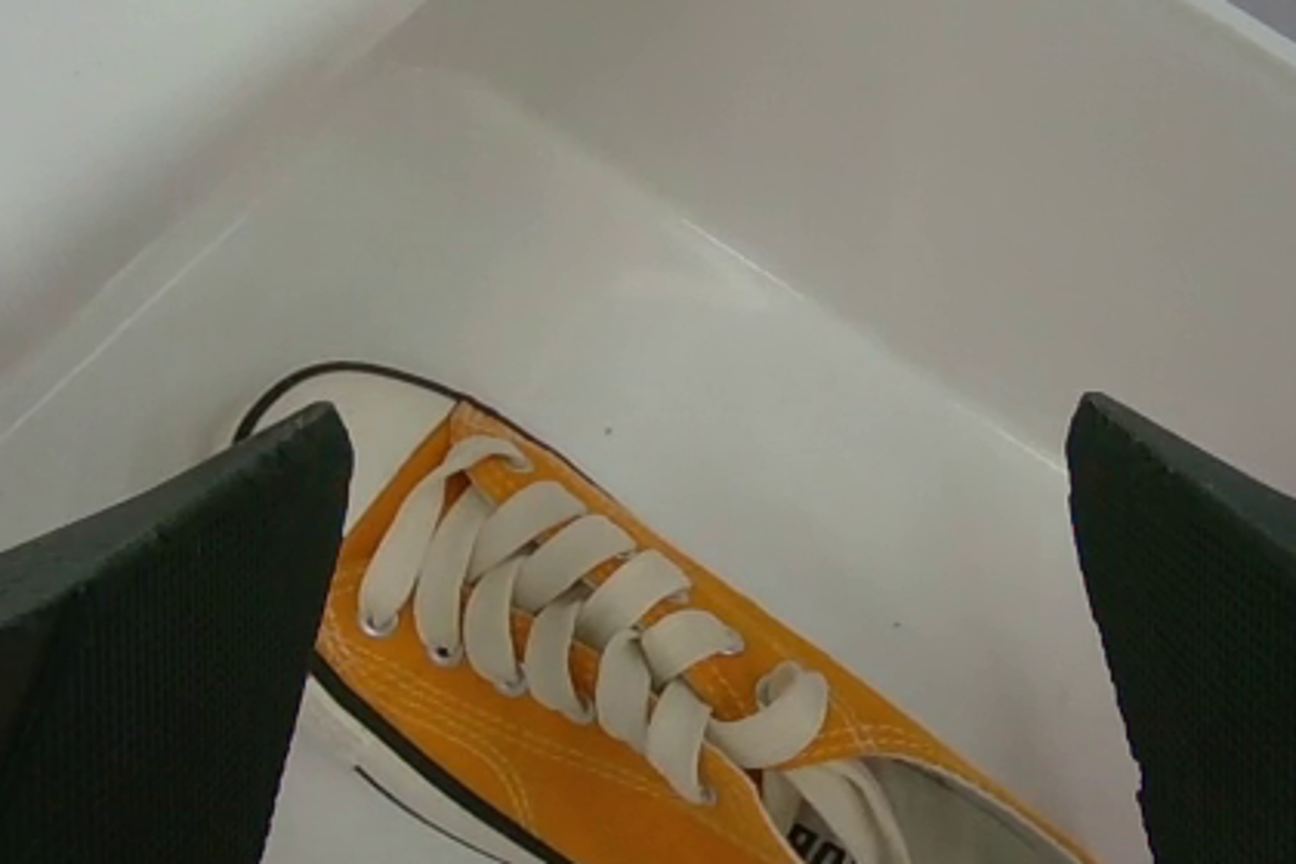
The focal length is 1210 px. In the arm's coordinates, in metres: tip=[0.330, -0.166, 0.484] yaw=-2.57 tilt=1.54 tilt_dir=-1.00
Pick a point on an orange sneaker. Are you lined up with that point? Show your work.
Orange sneaker: pixel (541, 677)
Spot straight below the gripper: (621, 751)
Offset right in the picture ≈ -0.017 m
Offset up in the picture ≈ 0.016 m
Picture right, in the arm's axes = (cos(yaw), sin(yaw)) = (cos(-2.57), sin(-2.57)) = (-0.841, -0.541)
Picture up, in the arm's axes = (-sin(yaw), cos(yaw)) = (0.541, -0.841)
Move = offset right × picture right + offset up × picture up = -0.017 × (-0.841, -0.541) + 0.016 × (0.541, -0.841) = (0.023, -0.004) m
Goal = tip + move = (0.330, -0.166) + (0.023, -0.004) = (0.353, -0.170) m
Distance to move = √(0.023² + (-0.004)²) = 0.023 m
Lined up (within 0.02 m)? 0.023 ≥ 0.02, so no
